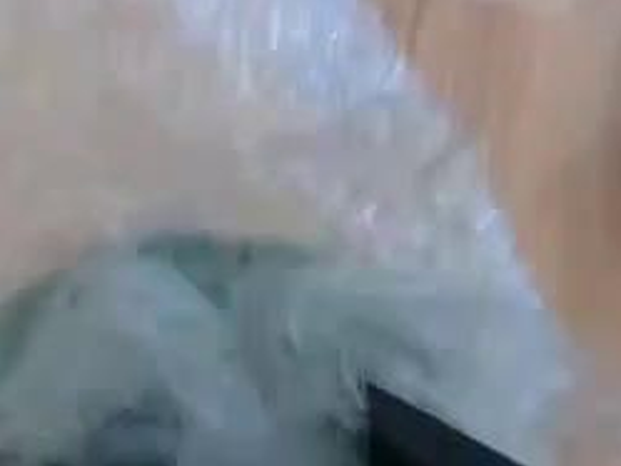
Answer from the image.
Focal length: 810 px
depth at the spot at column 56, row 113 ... 0.22 meters
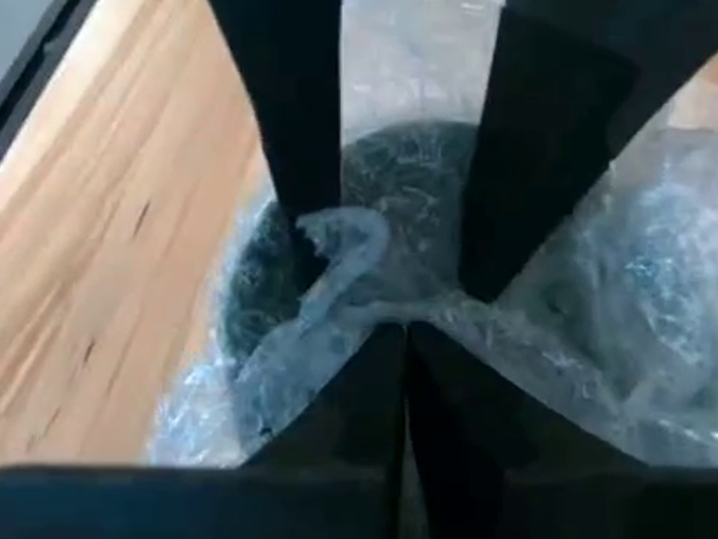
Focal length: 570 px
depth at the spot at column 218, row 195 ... 0.22 meters
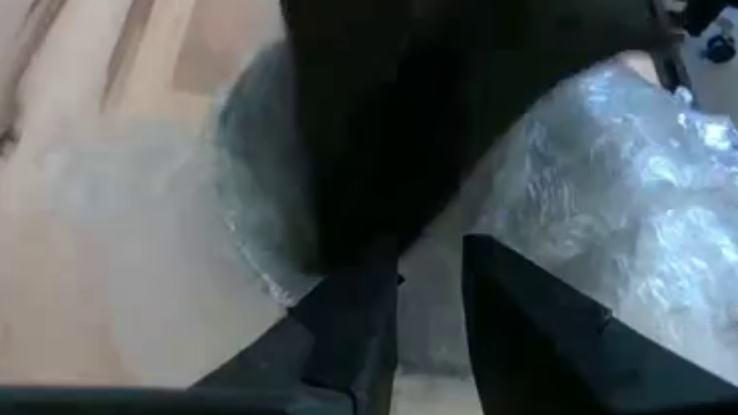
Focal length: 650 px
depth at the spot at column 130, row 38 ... 0.26 meters
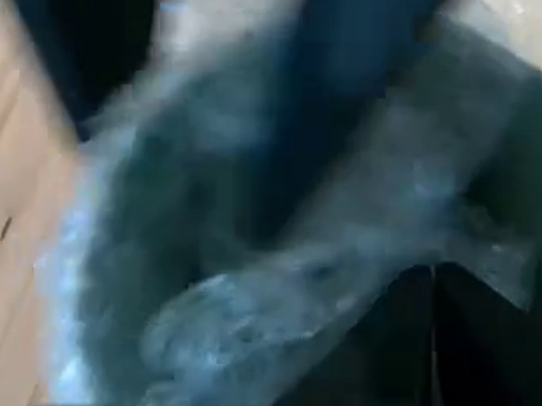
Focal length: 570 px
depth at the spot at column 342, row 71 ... 0.08 meters
